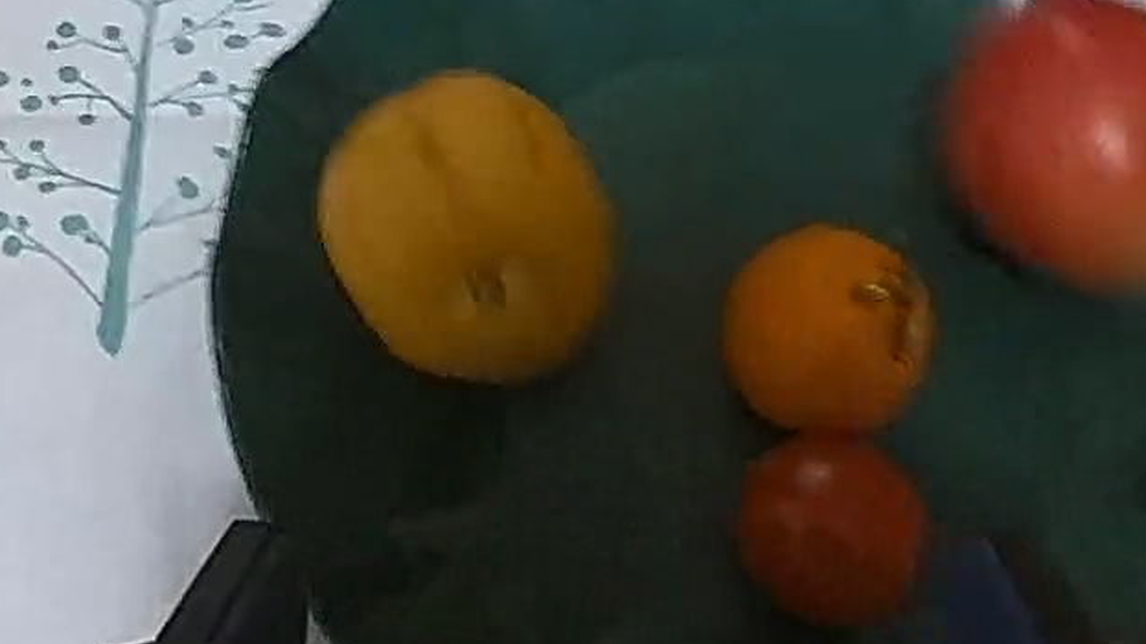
> Suppose the yellow-orange fruit seen at (468, 225) is centered in the frame; which way should the camera turn to center the mandarin seen at (826, 330) instead, left or right?
right
> To push the yellow-orange fruit seen at (468, 225) toward the mandarin seen at (826, 330), should I put my hand on the left or right side of the yellow-orange fruit seen at (468, 225), as seen from the camera?
left
> Swinging the camera left or right would put the small red fruit seen at (830, 532) farther from the centre of view. Which is it?
left
